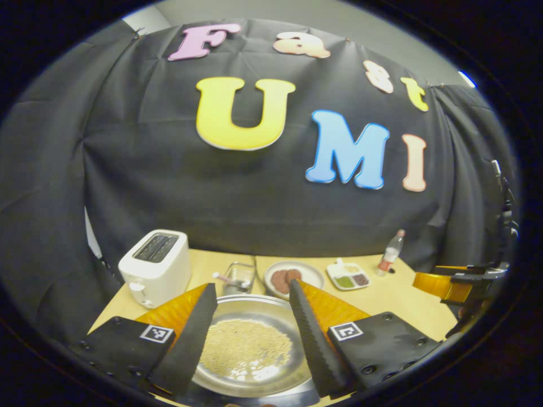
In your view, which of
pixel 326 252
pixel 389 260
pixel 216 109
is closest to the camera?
pixel 216 109

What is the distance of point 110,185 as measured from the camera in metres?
0.521

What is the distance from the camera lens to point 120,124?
44.4 cm

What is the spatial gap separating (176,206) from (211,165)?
22.4cm

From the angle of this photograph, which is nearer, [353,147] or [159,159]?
[159,159]

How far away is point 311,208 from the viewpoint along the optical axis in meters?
0.663

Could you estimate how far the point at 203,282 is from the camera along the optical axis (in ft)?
1.675

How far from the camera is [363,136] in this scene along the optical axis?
604 mm

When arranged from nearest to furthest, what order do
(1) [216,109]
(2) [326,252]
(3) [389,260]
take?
1. (1) [216,109]
2. (3) [389,260]
3. (2) [326,252]

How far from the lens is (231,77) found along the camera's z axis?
1.631 feet

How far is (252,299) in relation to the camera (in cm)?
35.6

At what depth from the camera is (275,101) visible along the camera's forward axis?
1.765ft

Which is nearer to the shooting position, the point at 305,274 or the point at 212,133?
the point at 212,133

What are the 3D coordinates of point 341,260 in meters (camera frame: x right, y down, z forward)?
(0.309, 0.277, 0.709)

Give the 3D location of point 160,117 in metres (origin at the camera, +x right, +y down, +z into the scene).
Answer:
(-0.376, -0.349, 0.481)

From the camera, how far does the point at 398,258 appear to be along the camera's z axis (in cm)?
74.7

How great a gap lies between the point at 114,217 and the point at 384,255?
1.170 m

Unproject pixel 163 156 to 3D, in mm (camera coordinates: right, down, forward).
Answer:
(-368, -190, 527)

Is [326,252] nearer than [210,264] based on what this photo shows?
No

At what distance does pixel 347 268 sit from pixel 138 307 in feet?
2.500

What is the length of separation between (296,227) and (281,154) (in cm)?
31.3

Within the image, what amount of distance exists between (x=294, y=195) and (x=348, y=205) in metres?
0.230

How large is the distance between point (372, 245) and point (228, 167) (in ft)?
2.481
